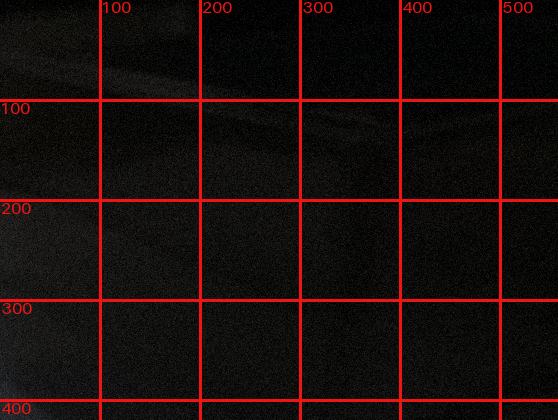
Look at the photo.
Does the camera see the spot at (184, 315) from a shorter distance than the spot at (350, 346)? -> no
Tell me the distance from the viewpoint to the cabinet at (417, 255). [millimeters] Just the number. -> 176
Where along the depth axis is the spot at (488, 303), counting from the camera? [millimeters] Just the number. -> 198
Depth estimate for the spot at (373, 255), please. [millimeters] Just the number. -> 166
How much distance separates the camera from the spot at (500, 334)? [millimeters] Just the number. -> 206
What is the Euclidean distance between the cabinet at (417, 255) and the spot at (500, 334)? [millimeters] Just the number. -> 42
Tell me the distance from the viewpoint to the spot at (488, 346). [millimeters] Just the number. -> 203
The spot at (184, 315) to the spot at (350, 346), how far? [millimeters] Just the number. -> 47
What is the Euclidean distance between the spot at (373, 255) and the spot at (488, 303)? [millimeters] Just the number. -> 44
